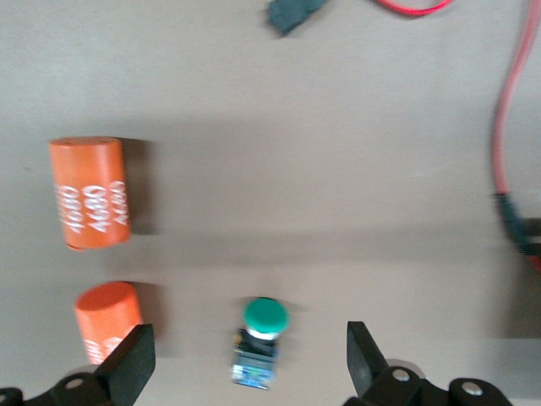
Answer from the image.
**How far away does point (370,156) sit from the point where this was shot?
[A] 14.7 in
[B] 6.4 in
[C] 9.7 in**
[C]

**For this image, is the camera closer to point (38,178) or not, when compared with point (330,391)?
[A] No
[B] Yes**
[B]

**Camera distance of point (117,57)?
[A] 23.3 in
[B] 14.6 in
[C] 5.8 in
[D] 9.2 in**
[D]

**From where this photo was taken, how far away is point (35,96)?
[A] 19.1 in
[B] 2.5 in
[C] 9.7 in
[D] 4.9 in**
[C]

